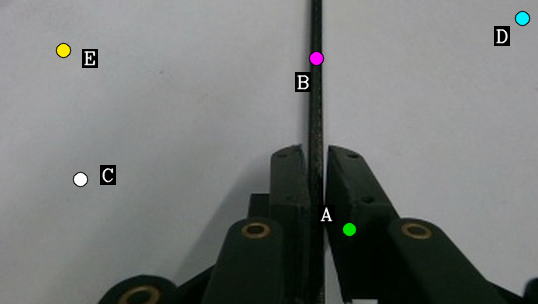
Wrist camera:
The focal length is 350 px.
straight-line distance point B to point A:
7.9 cm.
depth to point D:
15.2 cm.
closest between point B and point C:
Point C.
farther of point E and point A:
Point E.
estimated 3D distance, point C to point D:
19.1 cm.
